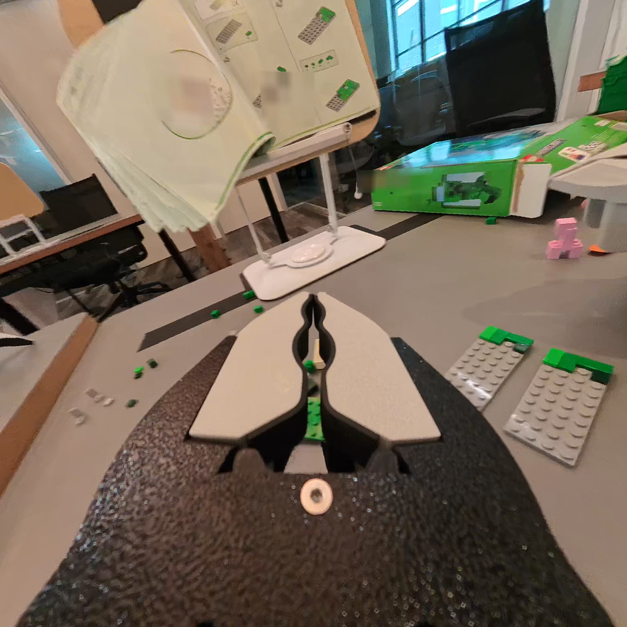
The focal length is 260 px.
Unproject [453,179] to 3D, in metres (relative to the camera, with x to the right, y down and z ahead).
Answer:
(0.216, -0.207, 0.406)

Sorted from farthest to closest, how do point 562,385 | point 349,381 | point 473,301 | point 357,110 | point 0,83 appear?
point 0,83 > point 357,110 > point 473,301 > point 562,385 > point 349,381

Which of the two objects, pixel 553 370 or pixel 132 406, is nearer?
pixel 553 370

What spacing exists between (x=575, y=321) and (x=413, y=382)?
227mm

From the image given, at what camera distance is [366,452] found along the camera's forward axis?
68 millimetres

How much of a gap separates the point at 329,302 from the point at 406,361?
44 millimetres

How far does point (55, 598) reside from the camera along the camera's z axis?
0.041 meters

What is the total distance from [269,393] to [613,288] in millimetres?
317

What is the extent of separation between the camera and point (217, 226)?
3.504 meters

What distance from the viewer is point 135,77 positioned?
0.907 feet

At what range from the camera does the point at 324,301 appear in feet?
0.385

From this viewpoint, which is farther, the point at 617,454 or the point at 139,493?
the point at 617,454

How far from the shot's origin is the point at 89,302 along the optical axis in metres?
2.883

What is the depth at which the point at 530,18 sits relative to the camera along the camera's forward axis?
102.4 cm

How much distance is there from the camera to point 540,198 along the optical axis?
32.6 cm

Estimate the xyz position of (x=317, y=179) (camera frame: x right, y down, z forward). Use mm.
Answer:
(53, -1892, 3704)

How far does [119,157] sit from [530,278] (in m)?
0.478

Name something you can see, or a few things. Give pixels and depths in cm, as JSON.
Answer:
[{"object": "green box", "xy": [458, 186], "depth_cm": 40.6}, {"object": "grey table", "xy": [424, 288], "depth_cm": 30.6}]
